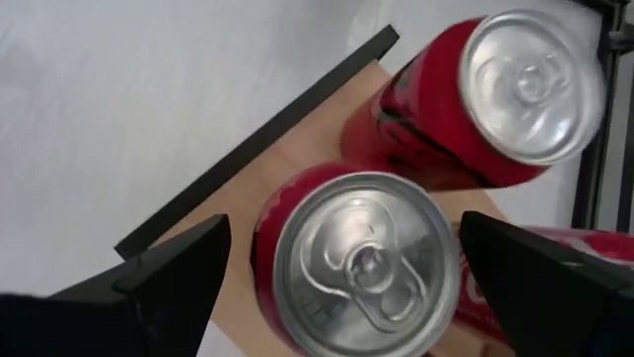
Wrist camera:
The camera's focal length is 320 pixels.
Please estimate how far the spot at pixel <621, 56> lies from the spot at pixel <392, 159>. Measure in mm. Approximately 545 millimetres.
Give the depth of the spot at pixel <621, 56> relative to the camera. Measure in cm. It's roughly 46.5 centimetres from the lens.
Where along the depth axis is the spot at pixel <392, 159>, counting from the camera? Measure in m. I'd estimate 0.150 metres.
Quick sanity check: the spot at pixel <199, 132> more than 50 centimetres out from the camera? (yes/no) no
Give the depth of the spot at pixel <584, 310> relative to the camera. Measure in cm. Looks like 6.5 centimetres.
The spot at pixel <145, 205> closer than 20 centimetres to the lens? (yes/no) no
